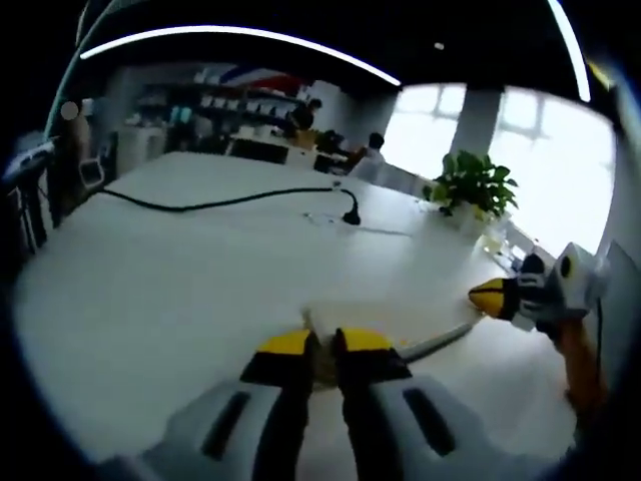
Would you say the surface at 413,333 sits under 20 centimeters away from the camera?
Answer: Yep.
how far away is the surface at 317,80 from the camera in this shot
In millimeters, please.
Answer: 3931 millimeters.
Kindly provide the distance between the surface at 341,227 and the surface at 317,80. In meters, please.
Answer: 5.12 meters.
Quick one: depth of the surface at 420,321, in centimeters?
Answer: 16 centimeters.
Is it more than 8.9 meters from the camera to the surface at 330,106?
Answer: Nope.
